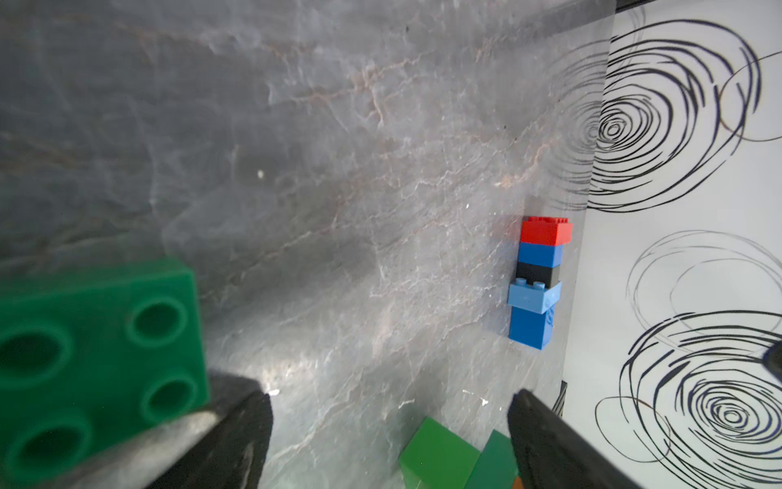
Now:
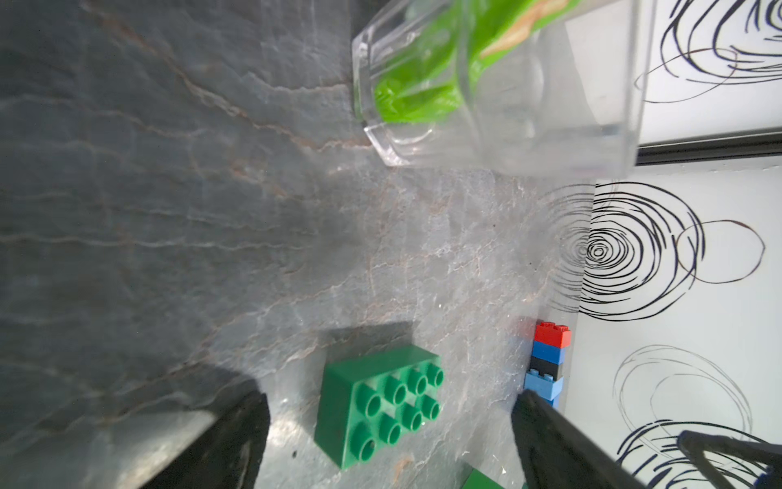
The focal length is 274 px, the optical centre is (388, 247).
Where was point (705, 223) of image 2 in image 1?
[764, 58]
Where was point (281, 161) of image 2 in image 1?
out of view
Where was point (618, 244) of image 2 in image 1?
[640, 114]
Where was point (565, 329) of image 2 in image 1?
[561, 221]
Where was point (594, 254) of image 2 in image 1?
[608, 134]
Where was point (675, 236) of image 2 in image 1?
[718, 86]
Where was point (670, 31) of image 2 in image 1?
out of view
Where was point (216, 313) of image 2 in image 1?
out of view
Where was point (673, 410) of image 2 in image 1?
[698, 302]
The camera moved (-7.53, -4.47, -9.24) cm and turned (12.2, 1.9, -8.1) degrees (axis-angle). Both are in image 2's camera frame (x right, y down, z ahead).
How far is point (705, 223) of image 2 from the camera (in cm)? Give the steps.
Same point in image 1: (764, 58)
Lens distortion: small, but non-square pixels can throw off triangulation
Estimated depth ~ 56.2 cm
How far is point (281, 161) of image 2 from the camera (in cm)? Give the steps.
Same point in image 1: out of view, so can't triangulate
Estimated depth ~ 9.5 cm
